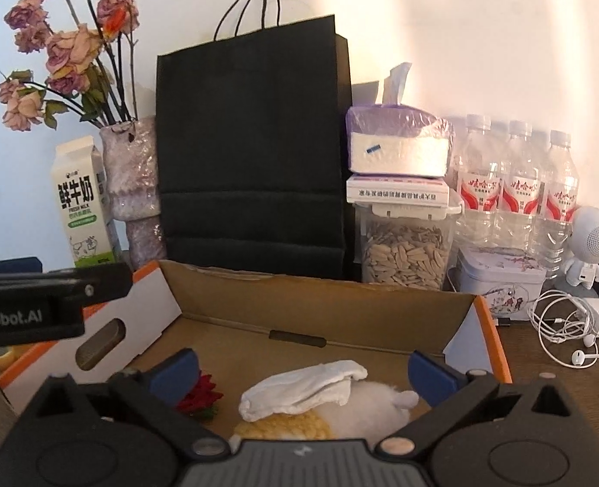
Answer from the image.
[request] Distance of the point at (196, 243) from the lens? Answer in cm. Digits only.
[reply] 42.7
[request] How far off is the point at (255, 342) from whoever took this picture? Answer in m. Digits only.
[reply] 0.308
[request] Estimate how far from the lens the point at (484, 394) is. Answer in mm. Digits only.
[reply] 68
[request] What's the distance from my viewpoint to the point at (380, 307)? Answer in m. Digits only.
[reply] 0.269
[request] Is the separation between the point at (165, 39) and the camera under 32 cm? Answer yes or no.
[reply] No.
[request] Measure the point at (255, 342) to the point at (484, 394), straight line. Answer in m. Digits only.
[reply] 0.265
